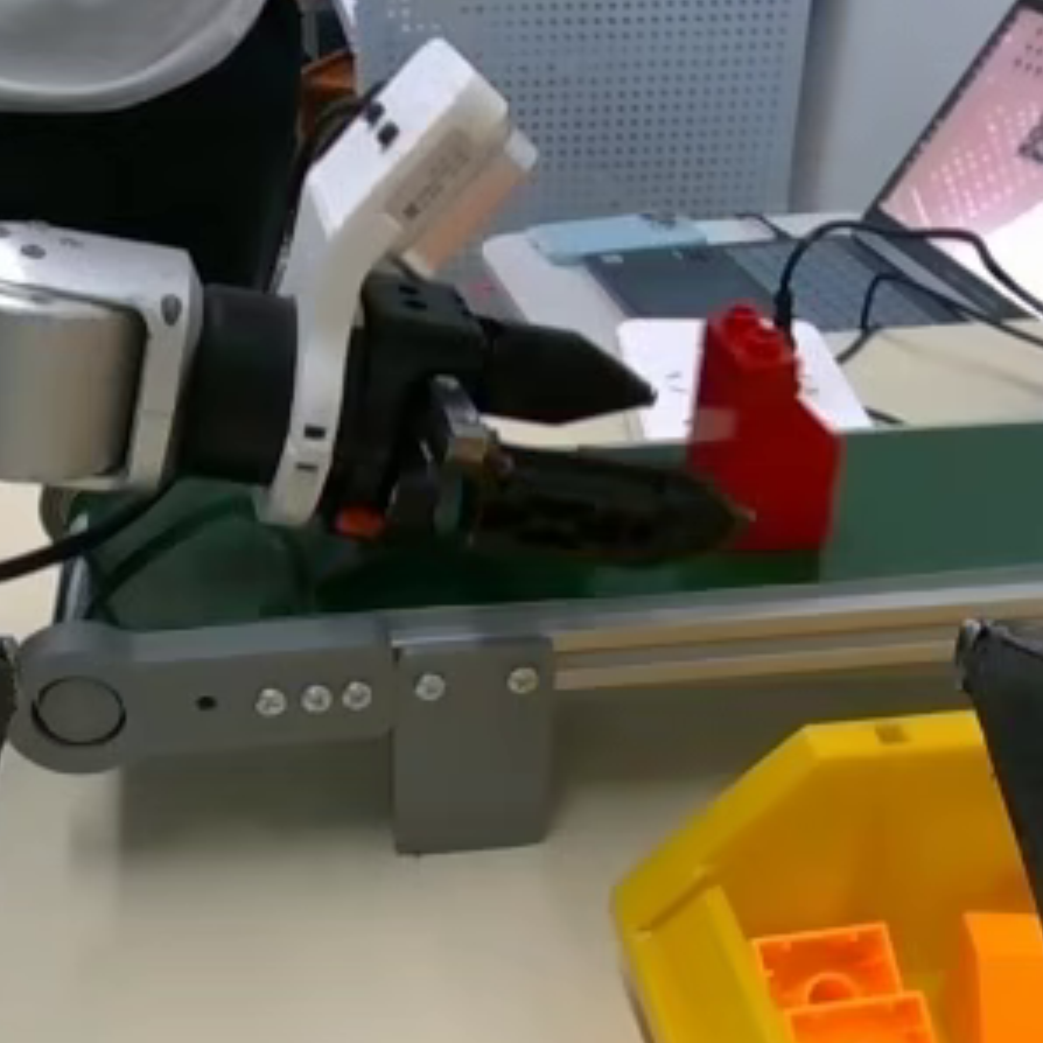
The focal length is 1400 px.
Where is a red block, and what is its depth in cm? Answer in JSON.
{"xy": [764, 446], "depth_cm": 36.0}
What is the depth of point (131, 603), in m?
0.353
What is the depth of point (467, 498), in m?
0.316
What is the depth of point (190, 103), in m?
0.902
